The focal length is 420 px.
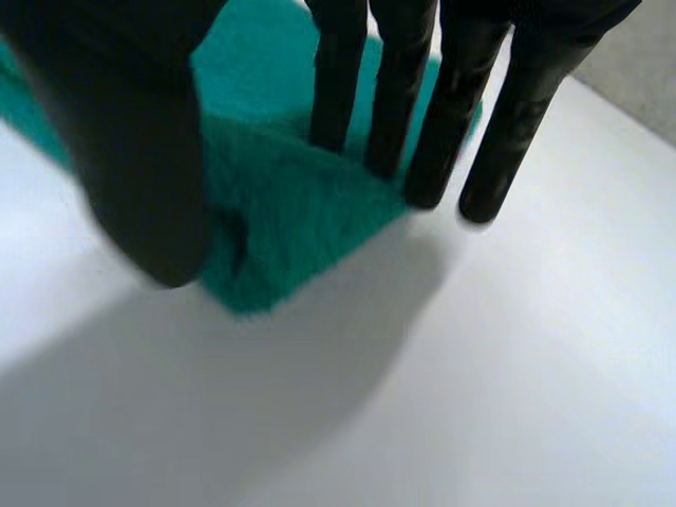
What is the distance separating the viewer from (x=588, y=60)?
0.566 meters

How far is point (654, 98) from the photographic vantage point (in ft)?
1.796

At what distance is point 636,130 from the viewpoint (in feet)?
1.748

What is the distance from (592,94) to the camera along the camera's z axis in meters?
0.560

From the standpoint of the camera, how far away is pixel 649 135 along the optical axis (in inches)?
21.22
